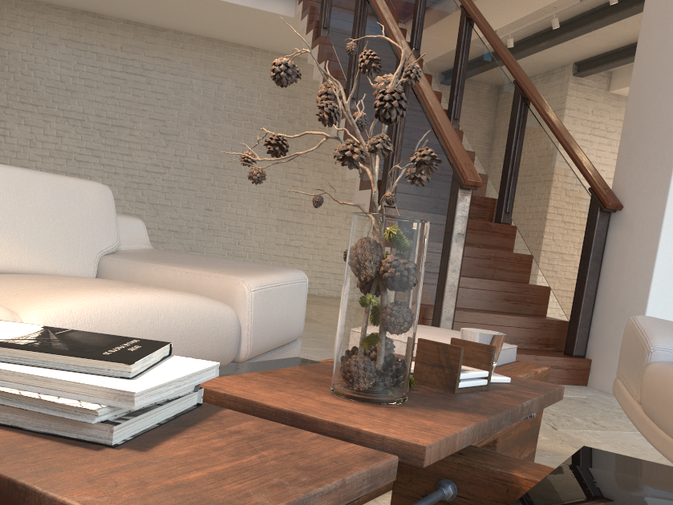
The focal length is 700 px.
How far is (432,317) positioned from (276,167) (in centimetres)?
551

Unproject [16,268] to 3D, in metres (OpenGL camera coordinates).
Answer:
(-1.04, -0.06, -2.31)

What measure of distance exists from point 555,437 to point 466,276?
1.85 metres

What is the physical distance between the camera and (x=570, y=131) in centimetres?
850

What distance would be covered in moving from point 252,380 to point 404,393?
9.7 inches

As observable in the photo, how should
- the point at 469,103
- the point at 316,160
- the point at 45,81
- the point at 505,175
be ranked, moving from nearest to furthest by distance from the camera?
the point at 505,175 < the point at 469,103 < the point at 45,81 < the point at 316,160

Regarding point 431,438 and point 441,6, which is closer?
point 431,438

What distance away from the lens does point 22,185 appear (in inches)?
94.7

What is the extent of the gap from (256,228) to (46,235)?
651cm

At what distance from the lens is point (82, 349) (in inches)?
31.1

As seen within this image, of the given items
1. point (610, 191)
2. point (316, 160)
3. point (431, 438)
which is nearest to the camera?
point (431, 438)

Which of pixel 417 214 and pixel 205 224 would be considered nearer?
pixel 417 214

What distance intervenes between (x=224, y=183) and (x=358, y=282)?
795cm

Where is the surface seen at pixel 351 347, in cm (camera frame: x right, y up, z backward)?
(2, -14, -102)

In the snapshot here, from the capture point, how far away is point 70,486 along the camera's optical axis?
22.0 inches

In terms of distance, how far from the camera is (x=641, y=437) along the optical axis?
2.78m

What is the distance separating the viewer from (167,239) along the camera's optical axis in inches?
339

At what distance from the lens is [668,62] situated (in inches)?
151

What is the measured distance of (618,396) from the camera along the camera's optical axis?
1998 mm

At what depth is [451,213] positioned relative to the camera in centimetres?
378

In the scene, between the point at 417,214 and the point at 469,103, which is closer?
the point at 417,214

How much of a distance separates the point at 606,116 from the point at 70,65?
6178 mm

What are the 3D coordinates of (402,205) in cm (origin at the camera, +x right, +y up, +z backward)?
(41, 29, -450)
